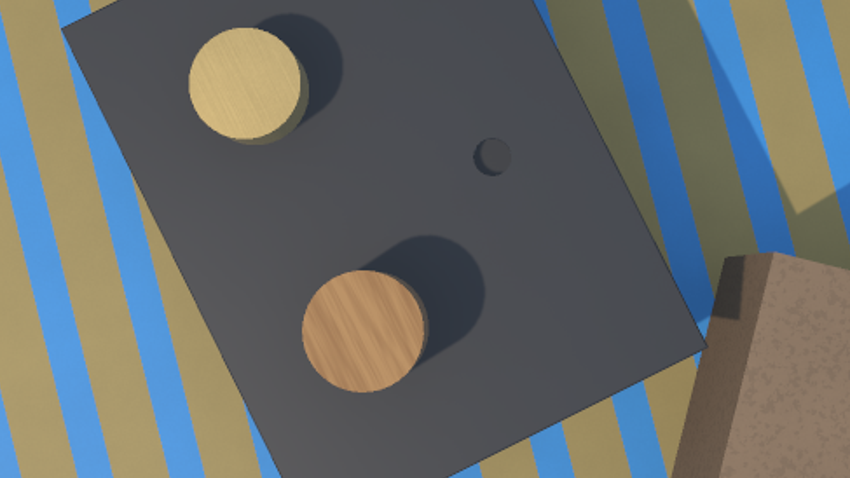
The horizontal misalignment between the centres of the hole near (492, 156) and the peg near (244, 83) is 65 mm.
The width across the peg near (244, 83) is 28 mm.
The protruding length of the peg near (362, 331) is 25 mm.
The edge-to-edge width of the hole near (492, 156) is 10 mm.
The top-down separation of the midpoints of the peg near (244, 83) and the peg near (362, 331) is 70 mm.
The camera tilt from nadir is 3 degrees.
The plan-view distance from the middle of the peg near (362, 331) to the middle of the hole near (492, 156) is 55 mm.
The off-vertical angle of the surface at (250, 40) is 90 degrees.
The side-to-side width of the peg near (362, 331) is 30 mm.
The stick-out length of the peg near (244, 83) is 16 mm.
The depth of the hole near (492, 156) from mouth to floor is 3 mm.
